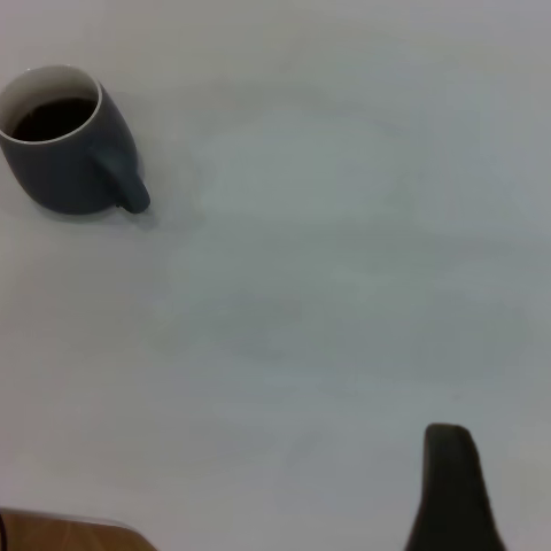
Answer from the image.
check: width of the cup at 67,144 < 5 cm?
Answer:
No
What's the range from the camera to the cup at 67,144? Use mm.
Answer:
519
